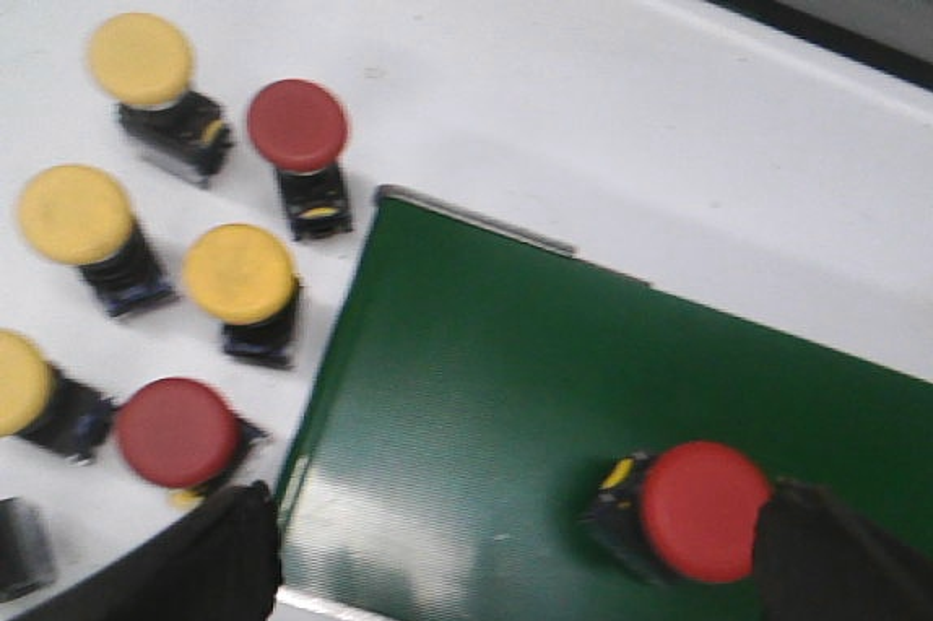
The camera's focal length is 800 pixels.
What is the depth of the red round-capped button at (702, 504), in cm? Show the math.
Actual span ≈ 3.8 cm
Edge pixels: (685, 575), (718, 444)
Span in pixels = √((718 − 685)² + (575 − 444)²) = 135 px
Distance from the camera = focal length × actual span / span in pixels = 800 × 3.8 / 135 = 22.5 cm
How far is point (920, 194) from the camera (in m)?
0.426
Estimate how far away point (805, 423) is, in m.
0.309
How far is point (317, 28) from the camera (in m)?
0.394
